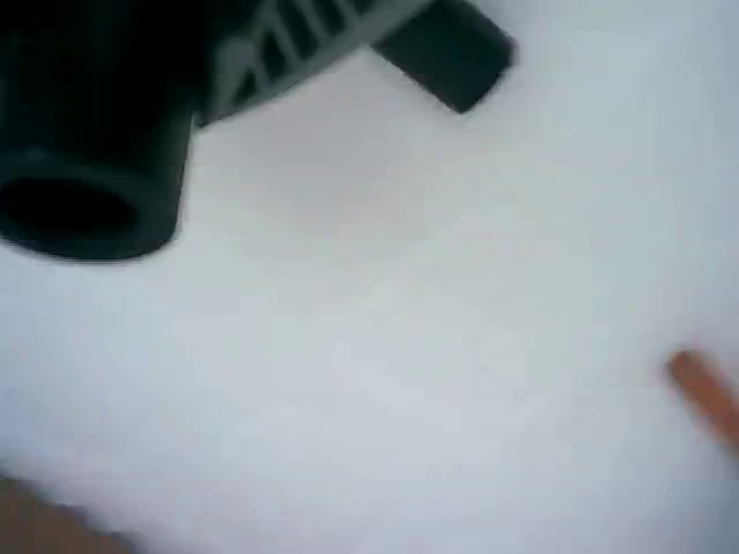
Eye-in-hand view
(1) how far is pixel column 224, row 507 from pixel column 310, row 483 in real life
A rough figure will do.
Solution: 0.03 metres
(2) Distance of pixel column 224, row 507 from camera < 0.1 metres? Return a boolean.
Solution: False
(3) Say the depth of pixel column 310, row 483. A rough figure will do.
Solution: 0.22 metres
